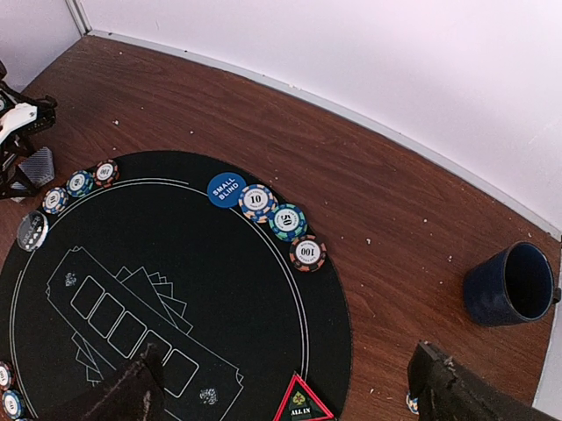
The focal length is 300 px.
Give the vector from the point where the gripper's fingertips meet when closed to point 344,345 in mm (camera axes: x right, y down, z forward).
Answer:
(60, 89, 195)

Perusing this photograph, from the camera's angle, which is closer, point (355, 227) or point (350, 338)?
point (350, 338)

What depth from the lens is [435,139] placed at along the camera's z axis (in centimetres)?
39.9

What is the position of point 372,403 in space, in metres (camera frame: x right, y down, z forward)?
(0.093, 0.208, 0.260)

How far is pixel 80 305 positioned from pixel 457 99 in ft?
1.77

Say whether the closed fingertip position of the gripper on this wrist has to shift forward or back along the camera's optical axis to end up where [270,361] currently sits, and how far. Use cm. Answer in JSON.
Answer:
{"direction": "forward", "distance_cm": 18.5}

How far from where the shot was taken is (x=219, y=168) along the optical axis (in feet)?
1.22

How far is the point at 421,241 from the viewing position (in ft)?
1.13

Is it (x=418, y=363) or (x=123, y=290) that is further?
(x=123, y=290)

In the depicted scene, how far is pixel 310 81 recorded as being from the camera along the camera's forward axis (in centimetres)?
43.8

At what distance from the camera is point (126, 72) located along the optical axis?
465 mm

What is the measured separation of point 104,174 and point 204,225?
166mm

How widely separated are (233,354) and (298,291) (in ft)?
0.32

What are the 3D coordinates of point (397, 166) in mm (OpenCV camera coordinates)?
(154, -58, 390)

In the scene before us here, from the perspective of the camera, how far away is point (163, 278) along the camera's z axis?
310 mm

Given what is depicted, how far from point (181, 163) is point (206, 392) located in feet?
0.92

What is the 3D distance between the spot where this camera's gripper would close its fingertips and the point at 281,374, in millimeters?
214

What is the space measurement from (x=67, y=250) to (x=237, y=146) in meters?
0.27

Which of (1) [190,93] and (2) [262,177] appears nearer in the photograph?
(2) [262,177]

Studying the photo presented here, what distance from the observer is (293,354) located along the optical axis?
0.28 meters

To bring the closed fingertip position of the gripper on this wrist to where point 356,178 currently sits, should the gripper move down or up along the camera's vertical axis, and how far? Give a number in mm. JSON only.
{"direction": "up", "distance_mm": 93}

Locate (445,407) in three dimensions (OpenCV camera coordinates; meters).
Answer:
(0.049, 0.061, 0.068)

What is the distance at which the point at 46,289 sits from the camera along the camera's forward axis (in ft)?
0.95

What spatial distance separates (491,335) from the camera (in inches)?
11.42

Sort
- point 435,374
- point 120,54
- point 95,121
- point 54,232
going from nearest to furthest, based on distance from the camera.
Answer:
point 435,374 < point 54,232 < point 95,121 < point 120,54

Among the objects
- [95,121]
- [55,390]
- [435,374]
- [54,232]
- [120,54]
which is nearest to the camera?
[435,374]

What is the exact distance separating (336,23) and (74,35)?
70.9 centimetres
